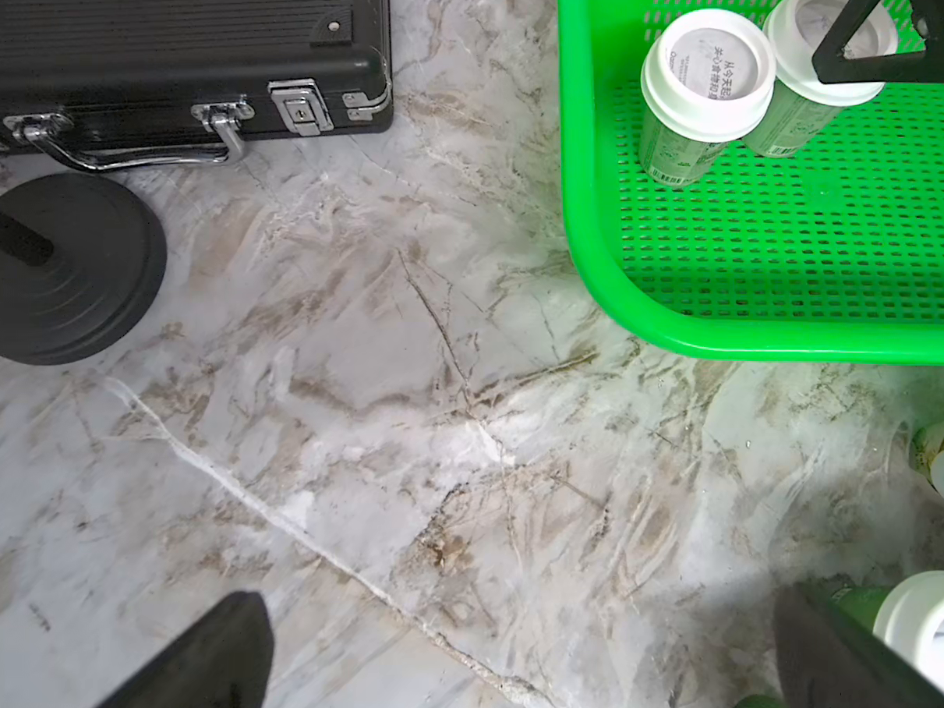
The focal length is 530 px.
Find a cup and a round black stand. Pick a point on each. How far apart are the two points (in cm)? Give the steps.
Cup: pixel (708, 65), depth: about 27.9 cm
Round black stand: pixel (53, 311), depth: about 29.1 cm
Gap in the image plane: about 37.9 cm
Depth gap = 29.1 - 27.9 = 1.2 cm
Total distance = sqrt(gap in the image plane^2 + depth gap^2) = sqrt(37.9^2 + 1.2^2) = 37.9 cm
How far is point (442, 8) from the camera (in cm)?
39.0
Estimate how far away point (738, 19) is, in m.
0.282
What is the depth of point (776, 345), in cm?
21.3
